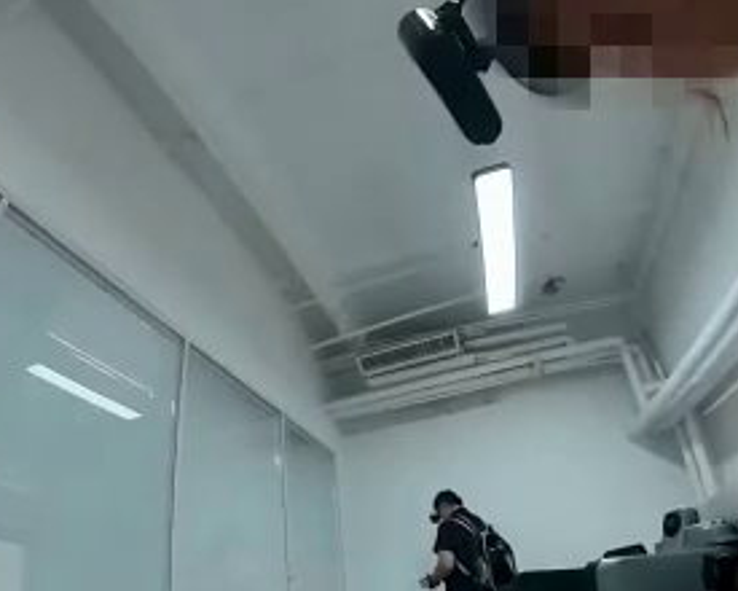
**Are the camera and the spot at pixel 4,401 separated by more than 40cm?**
Yep.

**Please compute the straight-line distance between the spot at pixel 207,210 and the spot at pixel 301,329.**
Approx. 145cm.

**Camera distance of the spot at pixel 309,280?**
Approx. 313cm.

